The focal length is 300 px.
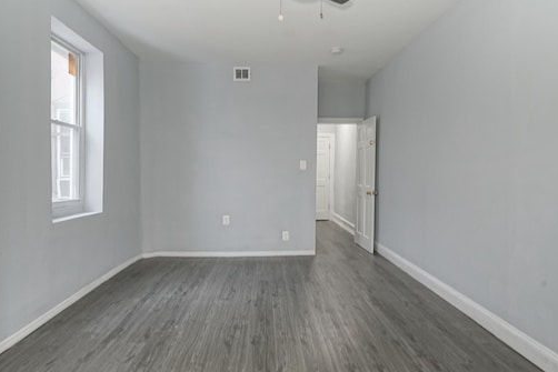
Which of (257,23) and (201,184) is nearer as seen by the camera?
(257,23)

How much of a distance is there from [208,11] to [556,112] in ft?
9.25

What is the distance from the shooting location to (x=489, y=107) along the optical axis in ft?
7.59

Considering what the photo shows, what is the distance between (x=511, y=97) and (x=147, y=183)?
4077 millimetres

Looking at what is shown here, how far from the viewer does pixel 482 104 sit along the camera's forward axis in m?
2.38

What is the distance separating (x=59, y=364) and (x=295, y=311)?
1.67 metres

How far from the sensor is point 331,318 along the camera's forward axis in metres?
2.51

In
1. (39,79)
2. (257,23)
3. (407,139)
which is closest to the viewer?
(39,79)

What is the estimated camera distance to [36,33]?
2.25 m

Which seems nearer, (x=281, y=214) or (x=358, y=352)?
(x=358, y=352)

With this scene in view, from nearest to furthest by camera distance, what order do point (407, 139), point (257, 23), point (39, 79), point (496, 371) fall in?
point (496, 371)
point (39, 79)
point (257, 23)
point (407, 139)

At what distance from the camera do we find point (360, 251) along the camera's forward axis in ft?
15.4

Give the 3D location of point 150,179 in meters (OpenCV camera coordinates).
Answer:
(-1.79, -0.09, 4.21)

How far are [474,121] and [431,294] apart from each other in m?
1.68

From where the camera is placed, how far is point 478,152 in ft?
8.01

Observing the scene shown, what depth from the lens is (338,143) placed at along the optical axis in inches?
291

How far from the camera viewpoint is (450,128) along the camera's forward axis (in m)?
2.80

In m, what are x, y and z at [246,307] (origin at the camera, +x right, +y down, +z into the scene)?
(-0.29, 1.08, 2.70)

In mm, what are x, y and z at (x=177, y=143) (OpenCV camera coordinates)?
(-1424, -590, 4222)

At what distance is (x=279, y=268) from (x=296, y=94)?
2.38m

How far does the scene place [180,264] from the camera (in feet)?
12.9

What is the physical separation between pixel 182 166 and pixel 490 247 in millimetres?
3606

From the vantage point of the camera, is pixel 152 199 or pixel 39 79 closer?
pixel 39 79
